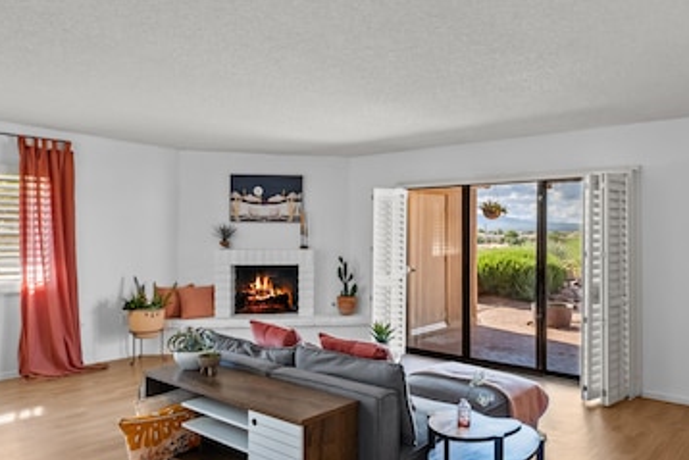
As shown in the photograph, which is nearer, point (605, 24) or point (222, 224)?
point (605, 24)

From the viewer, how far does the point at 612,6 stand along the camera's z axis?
2410 millimetres

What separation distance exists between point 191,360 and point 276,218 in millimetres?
4006

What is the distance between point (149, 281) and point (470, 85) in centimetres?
463

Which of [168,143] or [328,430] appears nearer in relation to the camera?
[328,430]

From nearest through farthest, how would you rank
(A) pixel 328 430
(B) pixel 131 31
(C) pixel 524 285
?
(A) pixel 328 430, (B) pixel 131 31, (C) pixel 524 285

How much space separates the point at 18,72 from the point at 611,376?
16.3 feet

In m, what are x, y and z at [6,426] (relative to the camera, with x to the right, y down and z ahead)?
(-2.47, 1.46, 4.47)

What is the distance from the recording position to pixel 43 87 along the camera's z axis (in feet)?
13.9

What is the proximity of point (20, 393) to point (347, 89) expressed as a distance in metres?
3.98

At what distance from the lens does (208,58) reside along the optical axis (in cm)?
340

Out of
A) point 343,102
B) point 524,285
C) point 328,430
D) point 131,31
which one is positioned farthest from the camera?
point 524,285

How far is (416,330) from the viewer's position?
6.98 metres

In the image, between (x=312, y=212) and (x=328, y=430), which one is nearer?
(x=328, y=430)

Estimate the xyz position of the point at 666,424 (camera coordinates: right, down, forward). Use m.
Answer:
(2.51, 1.51, 4.11)

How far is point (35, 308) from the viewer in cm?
581

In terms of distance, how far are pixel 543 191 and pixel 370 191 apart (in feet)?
7.68

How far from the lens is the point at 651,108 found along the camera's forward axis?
4258 mm

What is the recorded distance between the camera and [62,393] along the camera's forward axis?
5.30 meters

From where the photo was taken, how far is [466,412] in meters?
2.89

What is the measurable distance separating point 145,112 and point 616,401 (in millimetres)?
4714

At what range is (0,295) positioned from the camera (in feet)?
18.9

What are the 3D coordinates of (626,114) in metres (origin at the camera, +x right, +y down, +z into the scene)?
(2.38, -0.97, 4.48)
